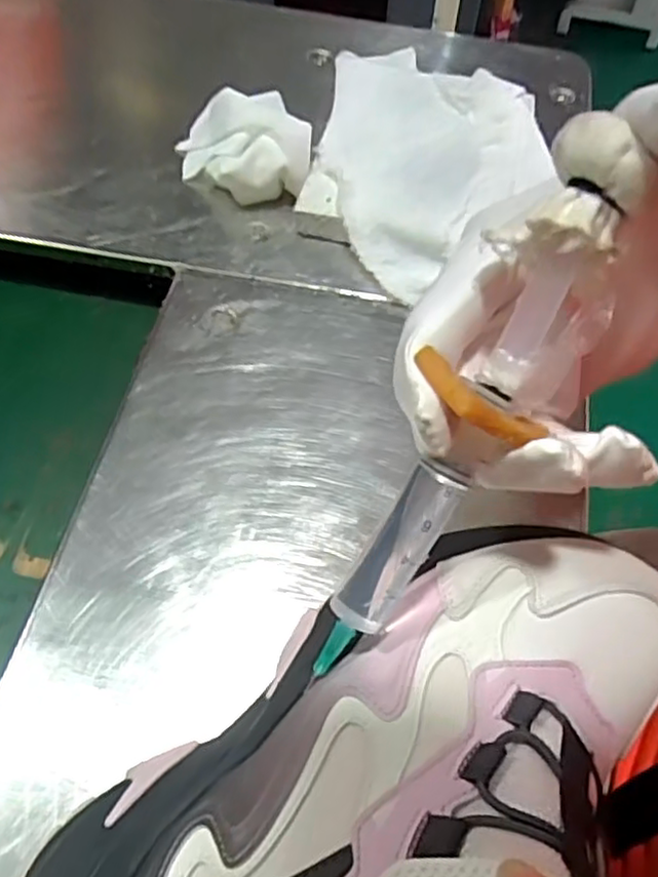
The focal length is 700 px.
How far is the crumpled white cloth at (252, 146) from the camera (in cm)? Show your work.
Edge pixels: (176, 146), (311, 146)
Actual size ≈ 8.4 cm
Size in pixels = 311 - 176 = 135 px
Distance = focal length · actual size / size in pixels = 700 · 8.4 / 135 = 43.6 cm
